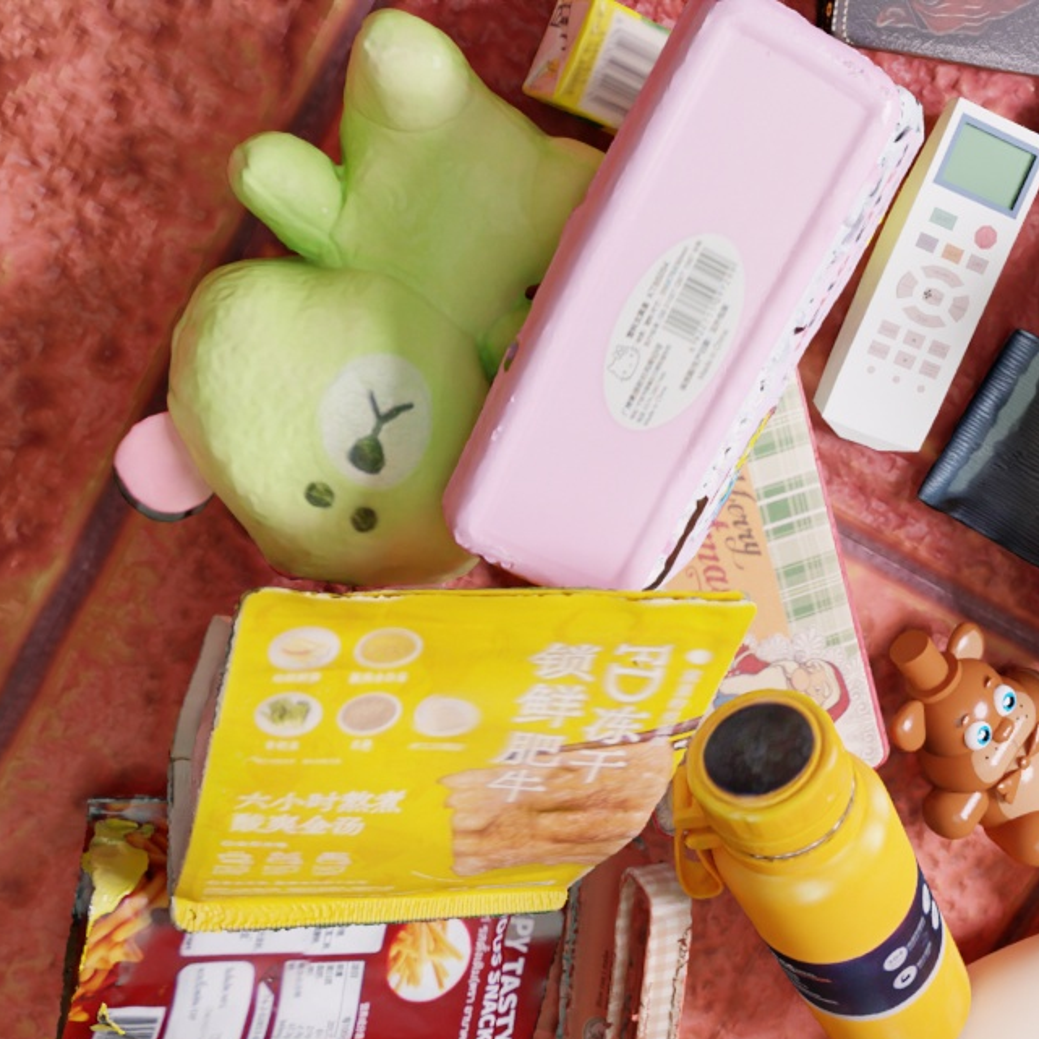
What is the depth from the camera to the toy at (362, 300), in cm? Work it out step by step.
Edge pixels: (469, 62), (274, 568)
Real size parallel to the image plane ≈ 19.5 cm
Size in the image = √((469 − 274)² + (568 − 62)²) = 542 px
Focal length ≈ 1490 px
Depth = focal length × real size / size in the image = 1490 × 19.5 / 542 = 53.6 cm
